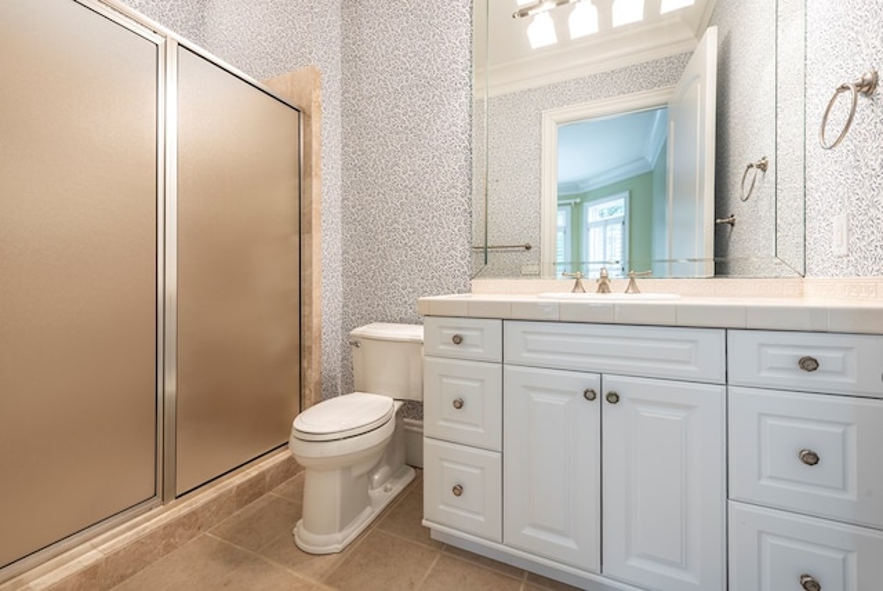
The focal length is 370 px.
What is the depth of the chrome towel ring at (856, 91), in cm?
97.8
